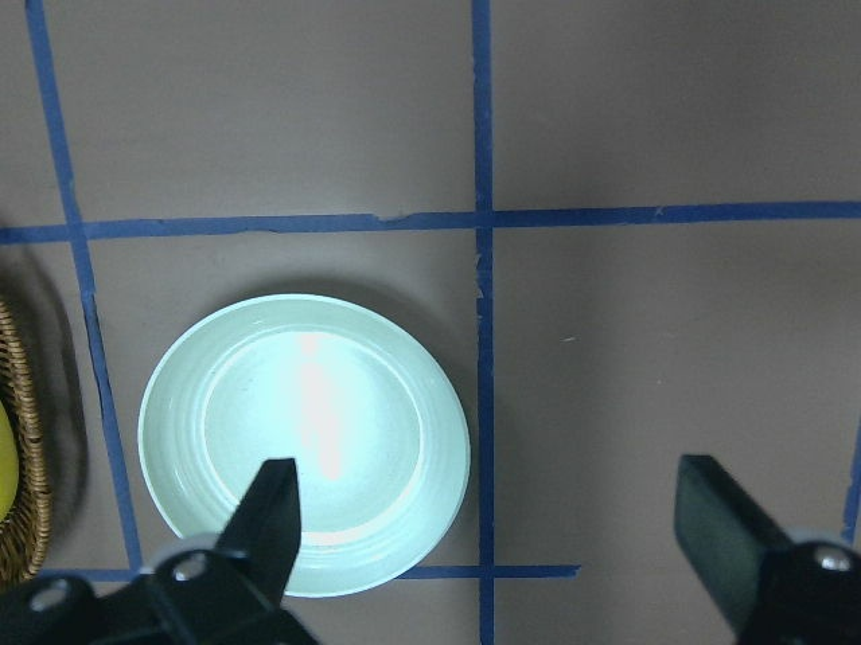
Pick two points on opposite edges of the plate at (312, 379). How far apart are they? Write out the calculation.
Real size ≈ 19.6 cm
Opposite edges: (160, 361), (452, 518)
Size in the image = √((452 − 160)² + (518 − 361)²) = 332 px
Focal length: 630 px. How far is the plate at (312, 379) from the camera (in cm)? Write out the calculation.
Distance = focal length × real size / size in the image = 630 × 19.6 / 332 = 37.2 cm
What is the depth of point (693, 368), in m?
0.385
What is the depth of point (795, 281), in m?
0.369
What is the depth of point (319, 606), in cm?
43.4
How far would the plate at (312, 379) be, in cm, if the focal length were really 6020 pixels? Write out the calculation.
Distance = focal length × real size / size in the image = 6020 × 19.6 / 332 = 355.4 cm
